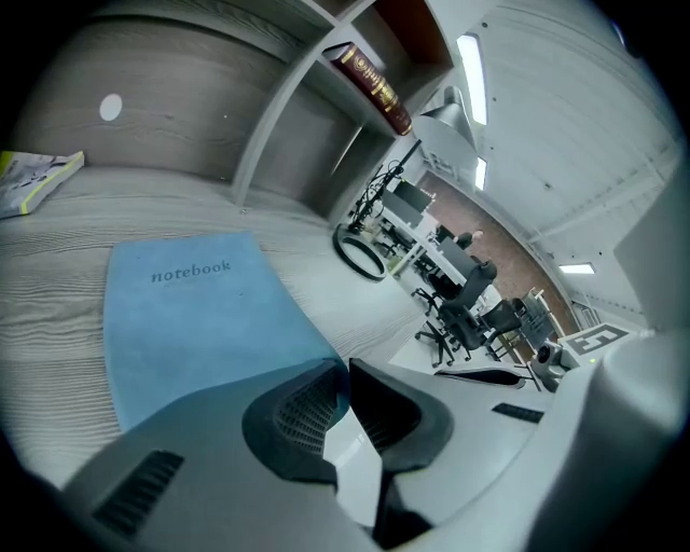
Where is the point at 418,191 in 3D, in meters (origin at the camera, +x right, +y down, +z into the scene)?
(1.093, -1.271, 2.089)

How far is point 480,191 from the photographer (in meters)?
3.081

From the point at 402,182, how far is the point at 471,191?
277.0 centimetres

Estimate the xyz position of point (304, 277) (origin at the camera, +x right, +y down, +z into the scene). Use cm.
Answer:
(-5.3, -0.1, 21.6)

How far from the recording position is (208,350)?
0.109 m

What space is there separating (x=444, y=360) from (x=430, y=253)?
4.355ft

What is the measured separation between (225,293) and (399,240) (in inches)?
128.49

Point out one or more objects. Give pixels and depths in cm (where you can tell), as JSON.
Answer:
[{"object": "blue paper notebook", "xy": [183, 313]}, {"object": "grey wooden desk", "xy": [323, 270], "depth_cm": 25.6}]

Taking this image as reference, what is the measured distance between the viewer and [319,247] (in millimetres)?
305

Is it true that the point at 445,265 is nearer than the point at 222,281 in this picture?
No

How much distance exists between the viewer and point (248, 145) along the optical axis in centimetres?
22.2

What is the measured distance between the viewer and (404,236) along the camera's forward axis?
2.967 m

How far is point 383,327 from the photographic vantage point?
9.25 inches

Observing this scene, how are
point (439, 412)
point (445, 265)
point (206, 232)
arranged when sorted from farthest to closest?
point (445, 265) > point (206, 232) > point (439, 412)

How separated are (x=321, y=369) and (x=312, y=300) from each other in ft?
0.357

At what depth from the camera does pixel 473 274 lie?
1.334m

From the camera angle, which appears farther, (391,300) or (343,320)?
(391,300)

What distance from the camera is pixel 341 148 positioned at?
38.8cm
